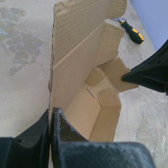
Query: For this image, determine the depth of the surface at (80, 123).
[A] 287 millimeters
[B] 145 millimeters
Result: A
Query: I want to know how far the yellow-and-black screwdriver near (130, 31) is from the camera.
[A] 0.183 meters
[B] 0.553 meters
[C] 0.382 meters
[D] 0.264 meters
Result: B
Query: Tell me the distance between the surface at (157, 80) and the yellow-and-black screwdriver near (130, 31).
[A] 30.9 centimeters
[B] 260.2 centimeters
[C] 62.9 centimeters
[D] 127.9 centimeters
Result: A
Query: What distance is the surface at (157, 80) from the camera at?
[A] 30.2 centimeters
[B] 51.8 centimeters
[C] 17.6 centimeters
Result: A
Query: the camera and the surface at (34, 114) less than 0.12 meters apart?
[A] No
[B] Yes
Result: A
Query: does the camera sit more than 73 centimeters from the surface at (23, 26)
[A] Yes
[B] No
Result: B
